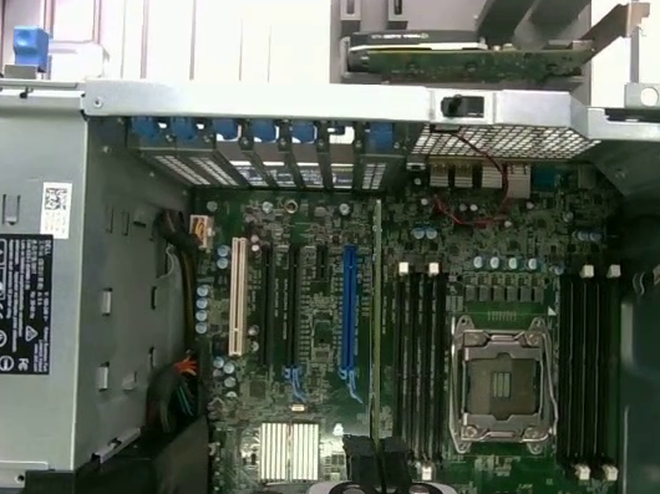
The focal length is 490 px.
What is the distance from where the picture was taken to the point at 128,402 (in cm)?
27.8

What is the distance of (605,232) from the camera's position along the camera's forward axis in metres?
0.366

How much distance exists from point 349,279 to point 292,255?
45mm

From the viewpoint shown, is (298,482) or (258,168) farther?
(298,482)

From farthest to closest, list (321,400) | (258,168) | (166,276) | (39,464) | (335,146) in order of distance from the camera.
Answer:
(321,400)
(166,276)
(258,168)
(335,146)
(39,464)

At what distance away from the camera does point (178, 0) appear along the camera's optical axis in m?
0.408

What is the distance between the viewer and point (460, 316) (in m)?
0.363

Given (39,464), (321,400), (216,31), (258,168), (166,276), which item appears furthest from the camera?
(216,31)

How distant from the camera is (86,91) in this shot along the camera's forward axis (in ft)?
0.753

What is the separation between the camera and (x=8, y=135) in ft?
0.763

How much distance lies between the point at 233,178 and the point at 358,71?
0.118 m

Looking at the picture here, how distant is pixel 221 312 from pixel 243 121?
0.162 meters

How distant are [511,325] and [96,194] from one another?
0.948 ft

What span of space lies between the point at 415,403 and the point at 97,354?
221 millimetres

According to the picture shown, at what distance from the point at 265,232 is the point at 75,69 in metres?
0.161

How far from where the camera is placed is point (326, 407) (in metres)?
0.362

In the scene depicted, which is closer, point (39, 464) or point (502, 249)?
point (39, 464)

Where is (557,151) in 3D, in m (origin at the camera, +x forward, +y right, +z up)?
(0.317, 0.149, 0.063)

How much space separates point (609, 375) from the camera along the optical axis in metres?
0.355

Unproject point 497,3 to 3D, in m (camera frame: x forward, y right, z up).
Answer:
(0.353, 0.121, 0.176)

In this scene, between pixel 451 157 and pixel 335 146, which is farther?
pixel 451 157

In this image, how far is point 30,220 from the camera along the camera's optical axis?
0.230 m

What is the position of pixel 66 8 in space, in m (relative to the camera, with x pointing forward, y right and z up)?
(0.410, -0.212, 0.193)
